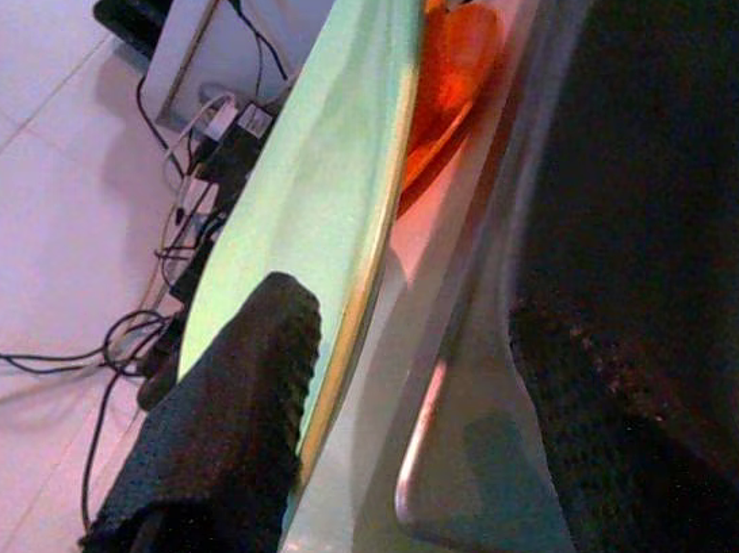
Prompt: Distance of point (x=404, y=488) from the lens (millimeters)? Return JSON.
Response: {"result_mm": 197}

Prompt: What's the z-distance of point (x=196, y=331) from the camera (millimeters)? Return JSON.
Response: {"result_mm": 264}

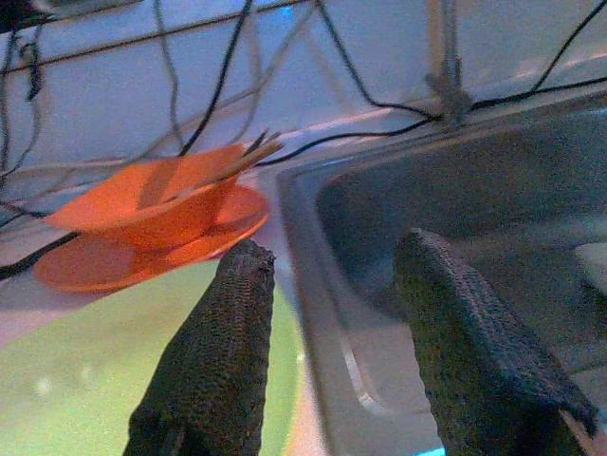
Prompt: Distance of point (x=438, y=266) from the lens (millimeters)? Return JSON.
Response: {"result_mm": 80}

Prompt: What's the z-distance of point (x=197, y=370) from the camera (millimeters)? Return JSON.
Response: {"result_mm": 61}

